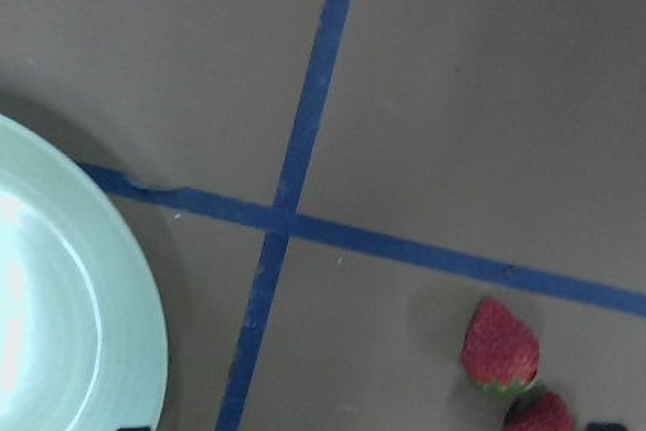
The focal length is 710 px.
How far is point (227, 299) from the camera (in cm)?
29.5
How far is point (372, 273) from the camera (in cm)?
29.8
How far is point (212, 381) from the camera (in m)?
0.304
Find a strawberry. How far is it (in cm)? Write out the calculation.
Pixel: (502, 349)
Opposite edges: (486, 391), (516, 317)
Size in the image = sqrt((516 - 486)**2 + (391 - 317)**2) = 80 px
Real size ~ 3.3 cm
Distance from the camera = focal length * real size / size in the image = 710 * 3.3 / 80 = 29.3 cm
